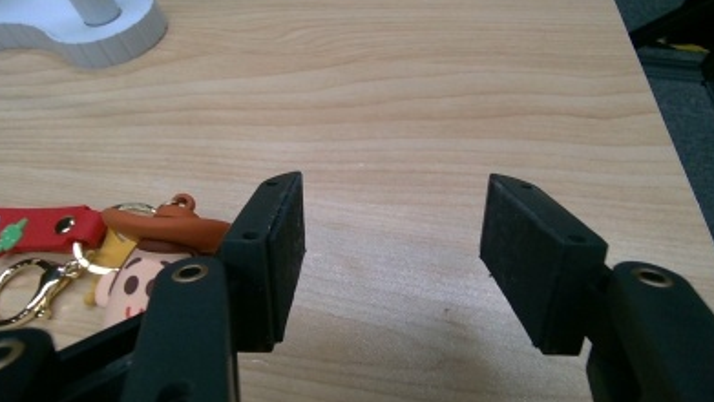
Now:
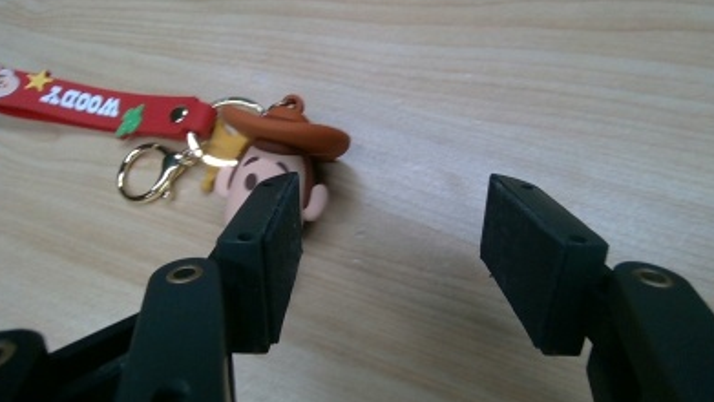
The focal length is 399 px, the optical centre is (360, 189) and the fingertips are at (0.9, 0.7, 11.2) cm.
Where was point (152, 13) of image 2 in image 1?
[51, 131]
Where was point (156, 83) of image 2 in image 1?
[45, 196]
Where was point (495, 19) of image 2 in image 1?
[381, 115]
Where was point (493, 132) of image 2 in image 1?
[387, 213]
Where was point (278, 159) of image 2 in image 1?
[162, 258]
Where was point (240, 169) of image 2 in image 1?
[122, 272]
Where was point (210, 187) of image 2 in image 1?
[93, 298]
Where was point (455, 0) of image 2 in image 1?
[345, 102]
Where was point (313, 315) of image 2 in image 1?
out of view
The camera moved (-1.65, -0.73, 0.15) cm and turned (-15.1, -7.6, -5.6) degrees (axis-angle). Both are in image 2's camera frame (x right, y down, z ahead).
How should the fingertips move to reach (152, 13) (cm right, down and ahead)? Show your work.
Same point in image 1: (51, 131)
Lens distortion: small
Corrected for the turn = (51, 131) rotated by (15.1, 7.6, 5.6) degrees = (119, -1)
Shift in x = 119 - 152 = -33 px
Pixels from centre = 119 - 360 = -241 px
Depth = (focal length * move right - pixels from centre * move ahead) / shift = (399 * (-1.65) - (-241) * 0.15) / (-33) = (-658.35 - (-36.15)) / (-33) = -622.2 / (-33) = 18.9 cm
Right of the camera = (x - centre x) * depth / focal length = (152 - 360) * 18.9 / 399 = -9.9 cm
Down from the camera = (y - centre y) * depth / focal length = (13 - 189) * 18.9 / 399 = -8.3 cm
From the fingertips = (right, down, depth) - fingertips = (-9.9, -8.3, 18.9) - (0.9, 0.7, 11.2) = (-10.8, -9.0, 7.7) cm
Between the fingers? no
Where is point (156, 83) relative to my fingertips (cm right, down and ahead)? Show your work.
Same point in image 1: (45, 196)
Lens distortion: small
Corrected for the turn = (45, 196) rotated by (15.1, 7.6, 5.6) degrees = (119, 66)
Shift in x = 119 - 156 = -37 px
Pixels from centre = 119 - 360 = -241 px
Depth = (focal length * move right - pixels from centre * move ahead) / shift = (399 * (-1.65) - (-241) * 0.15) / (-37) = (-658.35 - (-36.15)) / (-37) = -622.2 / (-37) = 16.8 cm
Right of the camera = (x - centre x) * depth / focal length = (156 - 360) * 16.8 / 399 = -8.6 cm
Down from the camera = (y - centre y) * depth / focal length = (83 - 189) * 16.8 / 399 = -4.5 cm
From the fingertips = (right, down, depth) - fingertips = (-8.6, -4.5, 16.8) - (0.9, 0.7, 11.2) = (-9.5, -5.2, 5.6) cm
Between the fingers? no
